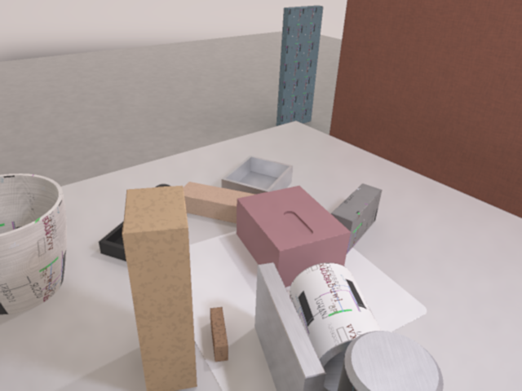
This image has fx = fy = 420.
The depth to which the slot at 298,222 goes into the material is 0.4 cm.
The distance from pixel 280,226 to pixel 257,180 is 23.2 cm.
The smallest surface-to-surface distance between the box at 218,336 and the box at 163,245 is 2.0 cm.
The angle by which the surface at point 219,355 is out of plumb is 0°.
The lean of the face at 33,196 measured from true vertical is 6°.
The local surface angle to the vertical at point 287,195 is 90°.
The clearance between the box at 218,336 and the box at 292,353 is 3.4 cm.
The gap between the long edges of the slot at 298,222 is 1.7 cm.
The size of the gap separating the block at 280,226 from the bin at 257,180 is 4.2 cm.
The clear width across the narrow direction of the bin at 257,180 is 7.5 cm.
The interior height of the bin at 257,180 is 2.9 cm.
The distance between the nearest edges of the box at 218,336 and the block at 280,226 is 8.1 cm.
